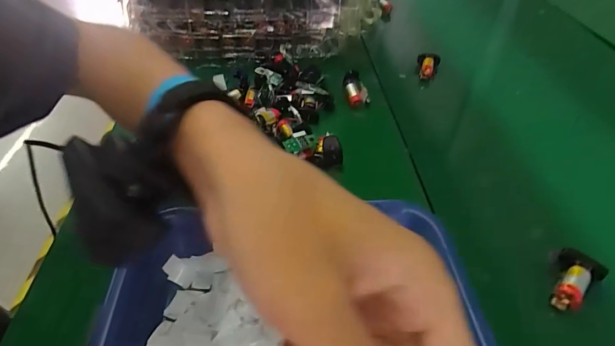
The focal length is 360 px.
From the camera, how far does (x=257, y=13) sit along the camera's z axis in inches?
18.96

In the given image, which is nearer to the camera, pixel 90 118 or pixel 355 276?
pixel 355 276

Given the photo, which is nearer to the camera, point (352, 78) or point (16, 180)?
point (352, 78)

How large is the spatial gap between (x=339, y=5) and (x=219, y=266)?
37.8 cm

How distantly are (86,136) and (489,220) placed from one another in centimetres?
95.2

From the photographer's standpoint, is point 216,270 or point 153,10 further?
point 153,10

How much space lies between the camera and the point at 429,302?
0.119m

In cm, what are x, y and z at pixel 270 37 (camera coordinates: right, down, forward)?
(-5.1, -18.9, 50.4)

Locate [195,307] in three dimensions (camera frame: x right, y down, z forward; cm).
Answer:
(-8.2, 9.8, 26.2)

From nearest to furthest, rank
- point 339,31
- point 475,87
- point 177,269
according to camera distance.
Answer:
point 177,269 → point 339,31 → point 475,87

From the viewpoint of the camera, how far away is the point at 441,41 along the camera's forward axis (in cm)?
74.4

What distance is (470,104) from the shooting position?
0.851 meters

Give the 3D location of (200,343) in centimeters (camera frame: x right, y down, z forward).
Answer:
(-7.1, 11.3, 23.9)

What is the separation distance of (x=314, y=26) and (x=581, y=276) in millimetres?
416

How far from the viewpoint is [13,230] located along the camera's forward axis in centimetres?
60.3

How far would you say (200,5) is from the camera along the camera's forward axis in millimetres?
465

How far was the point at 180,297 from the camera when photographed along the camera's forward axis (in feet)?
0.896

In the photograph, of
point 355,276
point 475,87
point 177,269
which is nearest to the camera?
point 355,276

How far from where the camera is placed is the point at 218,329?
243mm

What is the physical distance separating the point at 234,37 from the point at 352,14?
16.9 cm

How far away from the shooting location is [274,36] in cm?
50.2

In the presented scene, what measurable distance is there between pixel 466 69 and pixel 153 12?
62.3 centimetres

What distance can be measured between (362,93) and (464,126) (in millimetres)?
516
